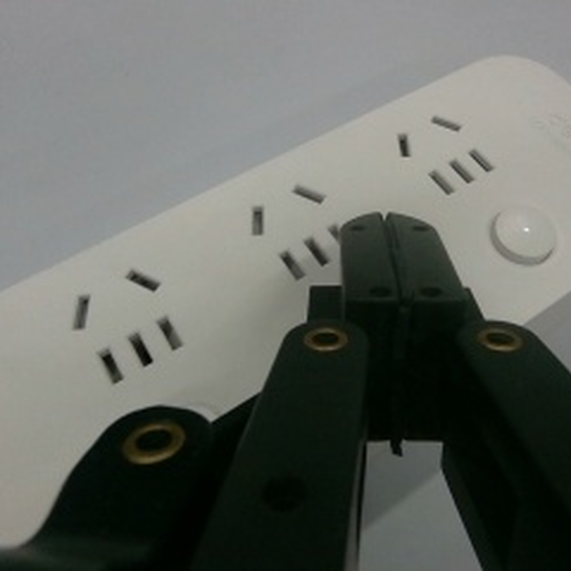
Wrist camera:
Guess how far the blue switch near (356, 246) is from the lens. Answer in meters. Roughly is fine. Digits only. no blue switch in view
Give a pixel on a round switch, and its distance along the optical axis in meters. (524, 234), 0.12 m
